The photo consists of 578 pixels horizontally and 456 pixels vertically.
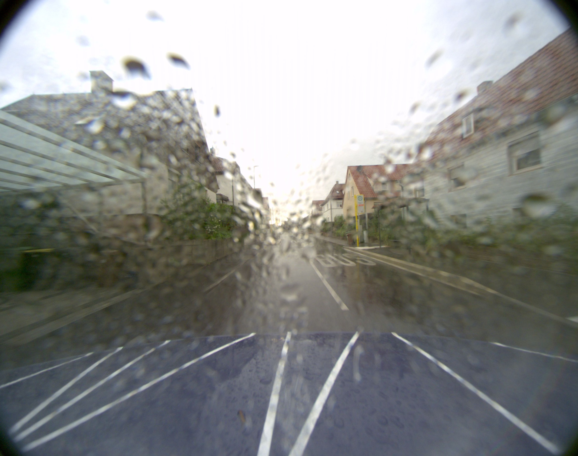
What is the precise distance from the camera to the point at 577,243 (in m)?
4.81

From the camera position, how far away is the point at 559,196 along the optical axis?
6415 millimetres

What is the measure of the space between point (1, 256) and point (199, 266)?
4980mm

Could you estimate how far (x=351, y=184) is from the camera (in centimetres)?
2683

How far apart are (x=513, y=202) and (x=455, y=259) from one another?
3.01m

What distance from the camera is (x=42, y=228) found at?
24.3 ft

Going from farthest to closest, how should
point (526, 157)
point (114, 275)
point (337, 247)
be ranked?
1. point (337, 247)
2. point (526, 157)
3. point (114, 275)

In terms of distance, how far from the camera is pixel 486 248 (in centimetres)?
698

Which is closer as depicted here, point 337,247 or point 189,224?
point 189,224

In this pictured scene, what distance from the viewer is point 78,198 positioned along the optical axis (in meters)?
8.16

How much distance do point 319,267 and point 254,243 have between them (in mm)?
13131

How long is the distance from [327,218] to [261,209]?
14800 millimetres

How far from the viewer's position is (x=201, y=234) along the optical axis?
32.6 feet

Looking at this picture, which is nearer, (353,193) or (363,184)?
(363,184)

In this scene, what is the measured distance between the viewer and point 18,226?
687cm

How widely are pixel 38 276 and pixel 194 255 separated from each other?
4255mm

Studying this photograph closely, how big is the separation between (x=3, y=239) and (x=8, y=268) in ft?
8.47

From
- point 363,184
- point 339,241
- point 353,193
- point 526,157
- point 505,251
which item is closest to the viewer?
point 505,251

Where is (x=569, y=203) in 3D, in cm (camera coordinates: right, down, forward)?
(850, -82, 617)

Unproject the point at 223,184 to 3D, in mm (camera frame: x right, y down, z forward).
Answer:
(-7726, -5242, 23380)

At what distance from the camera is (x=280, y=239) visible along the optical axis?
2705 centimetres

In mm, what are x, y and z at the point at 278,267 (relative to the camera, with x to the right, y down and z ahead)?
(-529, 1620, 8906)

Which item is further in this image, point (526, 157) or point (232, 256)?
point (232, 256)
